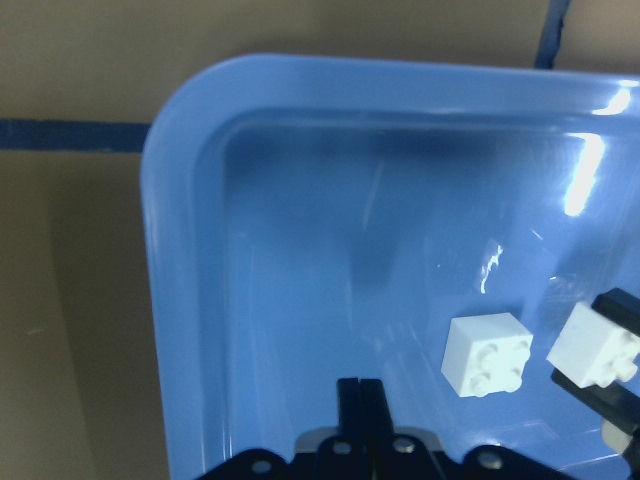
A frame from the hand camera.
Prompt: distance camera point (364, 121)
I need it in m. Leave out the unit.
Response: 0.168

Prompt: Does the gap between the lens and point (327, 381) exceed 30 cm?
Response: No

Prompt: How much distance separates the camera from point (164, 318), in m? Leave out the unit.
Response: 0.147

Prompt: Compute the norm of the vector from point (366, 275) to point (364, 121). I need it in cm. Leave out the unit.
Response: 6.5

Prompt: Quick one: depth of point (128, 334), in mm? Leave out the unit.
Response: 183

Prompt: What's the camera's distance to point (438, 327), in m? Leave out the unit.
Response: 0.221

